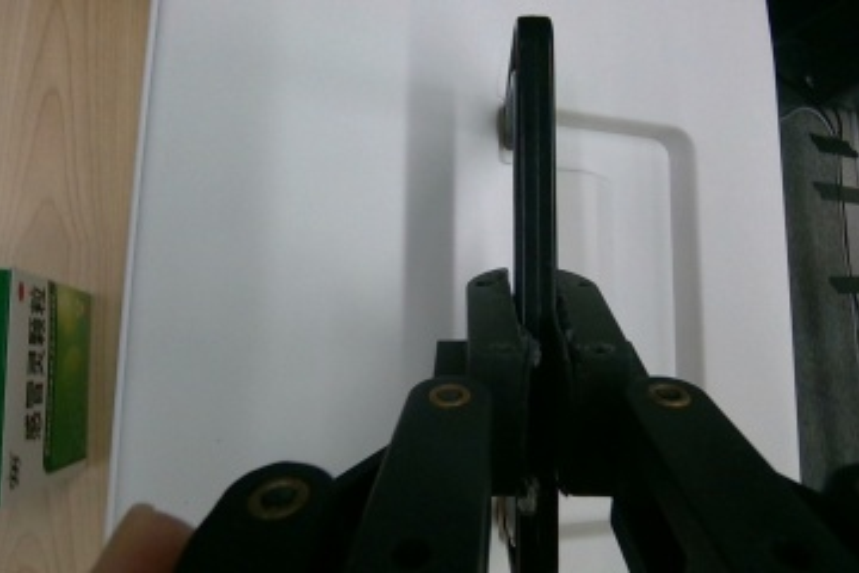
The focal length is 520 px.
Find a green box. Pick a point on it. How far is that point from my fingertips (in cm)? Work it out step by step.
Where the fingertips would meet: at (526, 316), depth ≈ 11.2 cm
Green box: at (34, 311), depth ≈ 20.4 cm
Ahead = object depth - fingertip depth = 20.4 - 11.2 = 9.2 cm
Right of the fingertips ≈ -18.8 cm
Down from the fingertips ≈ 0.4 cm
Total distance = √(ahead² + right² + down²) = √(9.2² + (-18.8)² + 0.4²) = 20.9 cm
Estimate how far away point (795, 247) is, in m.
1.290
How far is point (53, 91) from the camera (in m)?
0.267
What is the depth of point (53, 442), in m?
0.217
